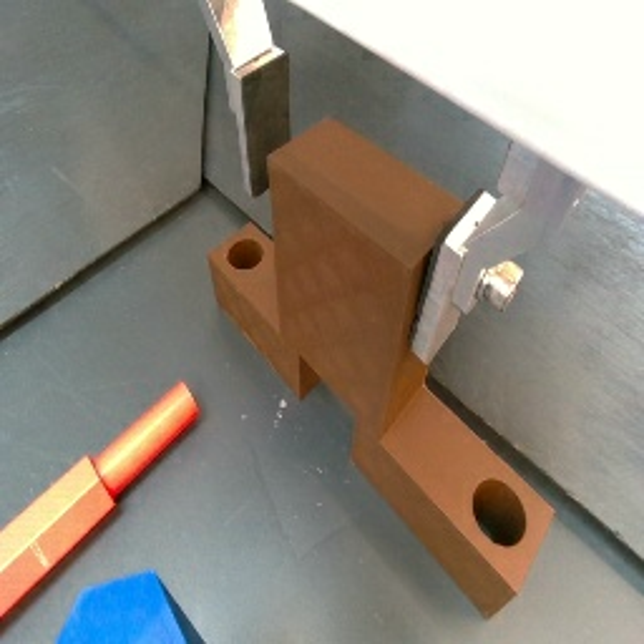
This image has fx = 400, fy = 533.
### distance camera the point at column 564, row 343
[centimetres] Number only.
17.2

### Quick one: depth of the point at column 212, row 222 (centimetres)? Number only.
27.3

### Where along the depth axis is the point at column 589, row 506, counting from the camera (centimetres)? Number only.
16.4

### Which has the lower depth value, the point at column 642, row 187 or the point at column 255, row 28?
point at column 642, row 187

### Please determine how far apart the point at column 81, row 167 and the point at column 589, row 506 are. [centimetres] Number only.
29.9

